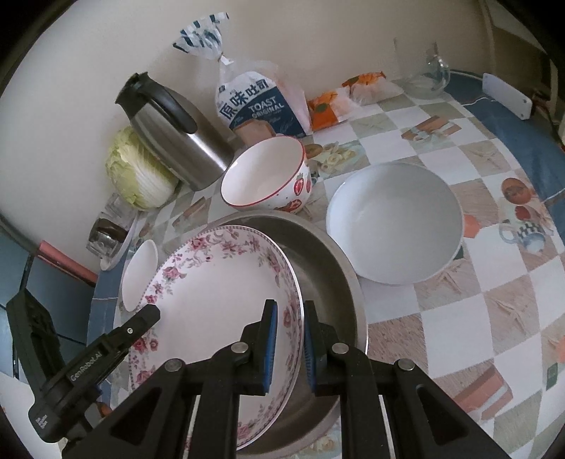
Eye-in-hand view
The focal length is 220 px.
the surface at (x=151, y=168) depth value - 0.379 m
the surface at (x=431, y=195) depth value - 0.155 m
the surface at (x=459, y=245) distance to camera - 0.117 m
the surface at (x=328, y=164) vs the surface at (x=241, y=219) depth delta - 0.063 m
the surface at (x=254, y=159) z distance from camera - 0.281 m
lens-to-surface at (x=149, y=183) distance - 0.390 m
the surface at (x=431, y=195) to the surface at (x=254, y=159) straight line - 0.226 m
the surface at (x=328, y=164) to the surface at (x=459, y=245) dist - 0.212 m
